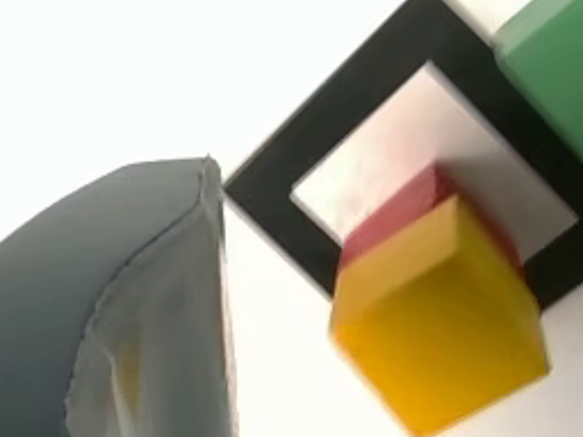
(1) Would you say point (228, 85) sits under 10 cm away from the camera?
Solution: no
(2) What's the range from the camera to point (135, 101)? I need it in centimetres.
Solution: around 30.0 cm
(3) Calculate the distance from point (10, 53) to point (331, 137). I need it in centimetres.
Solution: around 11.3 cm
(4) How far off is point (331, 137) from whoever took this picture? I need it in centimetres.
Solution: around 29.4 cm
